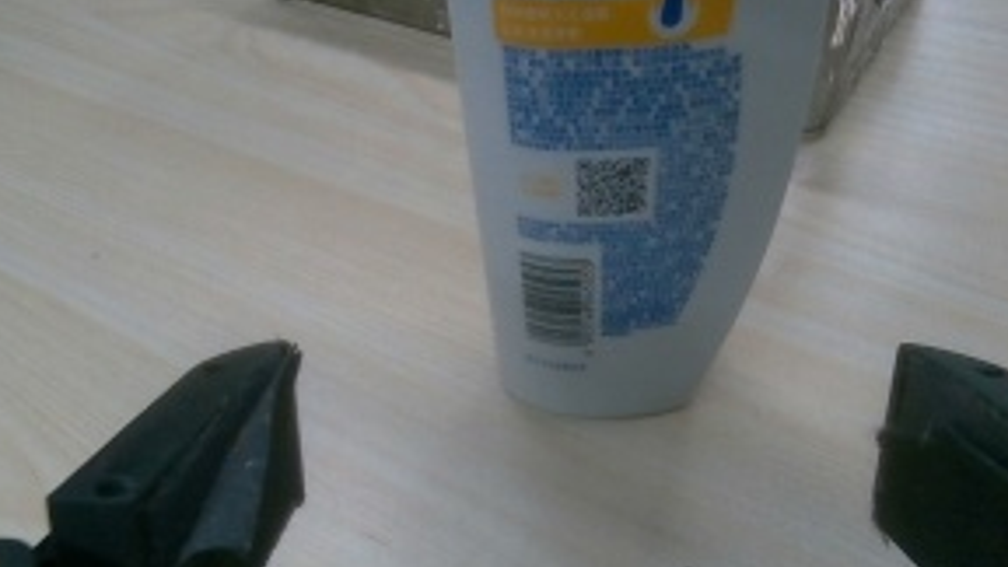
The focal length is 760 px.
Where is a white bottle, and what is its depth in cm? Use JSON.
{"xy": [638, 15], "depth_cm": 10.8}
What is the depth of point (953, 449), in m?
0.082
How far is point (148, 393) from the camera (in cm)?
20.0
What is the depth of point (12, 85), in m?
0.315
